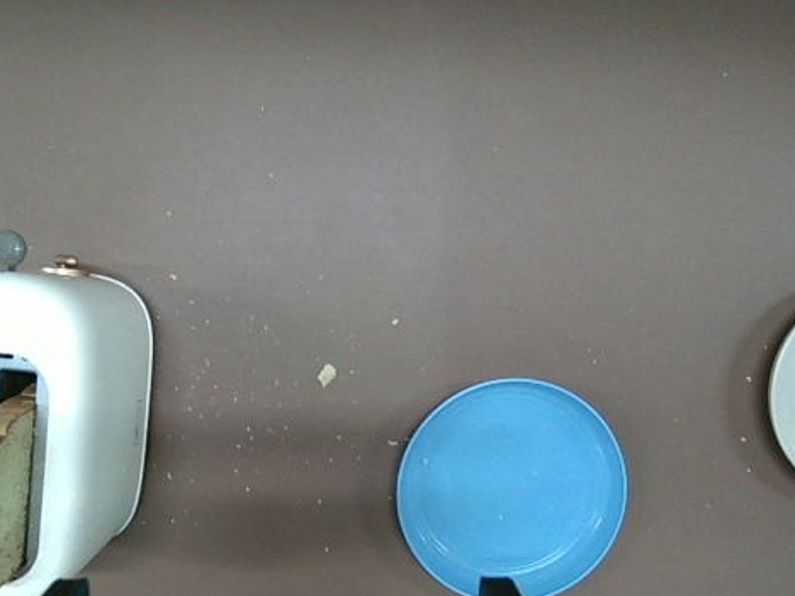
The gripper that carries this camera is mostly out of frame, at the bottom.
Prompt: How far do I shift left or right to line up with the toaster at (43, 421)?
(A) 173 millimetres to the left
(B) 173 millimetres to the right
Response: A

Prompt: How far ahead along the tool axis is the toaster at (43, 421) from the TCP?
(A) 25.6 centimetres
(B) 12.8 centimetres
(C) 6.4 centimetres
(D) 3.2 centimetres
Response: A

